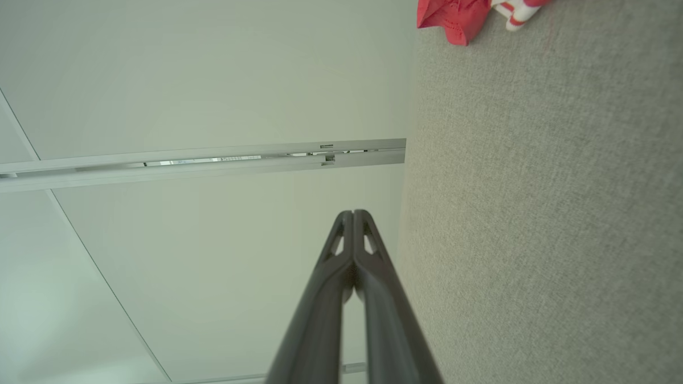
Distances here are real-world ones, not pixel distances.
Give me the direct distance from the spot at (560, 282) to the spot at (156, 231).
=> 98.3 cm
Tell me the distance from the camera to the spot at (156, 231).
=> 85.2 cm
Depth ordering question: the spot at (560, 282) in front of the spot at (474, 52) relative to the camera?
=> Yes
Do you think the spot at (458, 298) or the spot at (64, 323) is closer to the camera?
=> The spot at (458, 298)
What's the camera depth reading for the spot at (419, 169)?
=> 35.5 cm
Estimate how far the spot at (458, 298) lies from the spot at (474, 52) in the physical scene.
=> 21.4 cm
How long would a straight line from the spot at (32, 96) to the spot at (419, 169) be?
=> 95.9 cm
